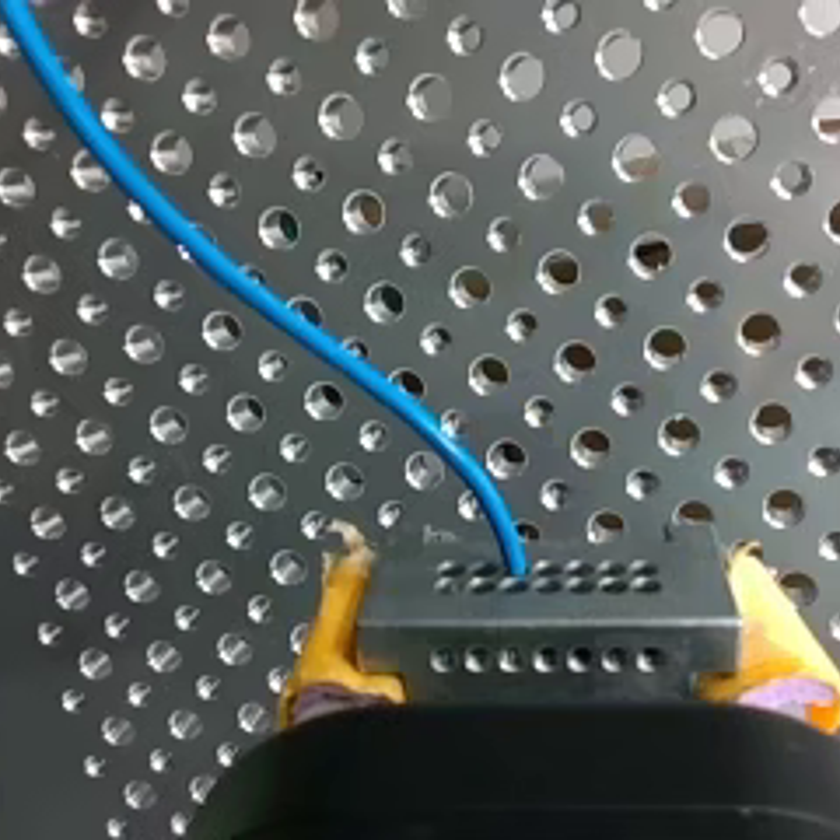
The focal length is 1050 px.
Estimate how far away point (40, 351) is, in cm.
25.3
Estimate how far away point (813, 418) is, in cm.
22.7
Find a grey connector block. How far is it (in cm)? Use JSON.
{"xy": [600, 631], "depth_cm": 11.7}
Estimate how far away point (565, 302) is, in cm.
22.8
